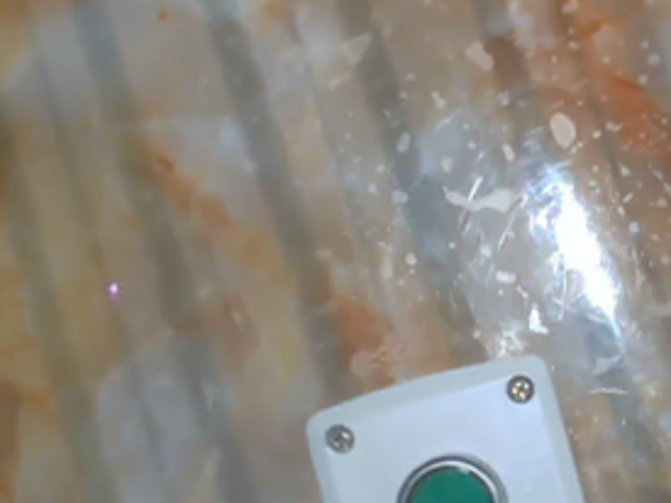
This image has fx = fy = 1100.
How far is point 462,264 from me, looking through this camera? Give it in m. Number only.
0.378
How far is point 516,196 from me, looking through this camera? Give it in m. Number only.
0.378
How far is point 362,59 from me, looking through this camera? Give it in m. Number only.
0.396
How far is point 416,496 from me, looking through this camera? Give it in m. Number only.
0.292
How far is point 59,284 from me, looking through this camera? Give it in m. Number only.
0.407
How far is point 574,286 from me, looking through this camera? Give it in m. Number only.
0.369
